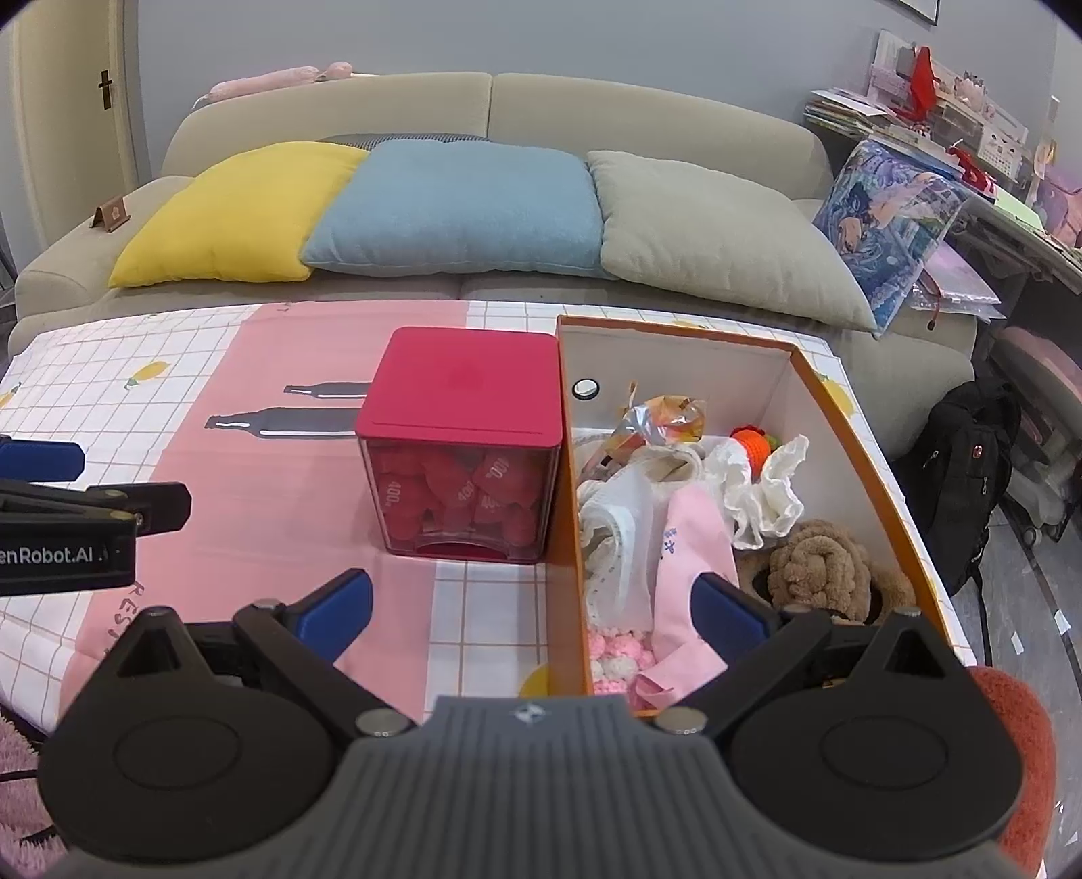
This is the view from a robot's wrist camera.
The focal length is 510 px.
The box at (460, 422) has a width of 112 millimeters.
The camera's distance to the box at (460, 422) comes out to 284 millimeters.
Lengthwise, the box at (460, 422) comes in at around 160 millimeters.
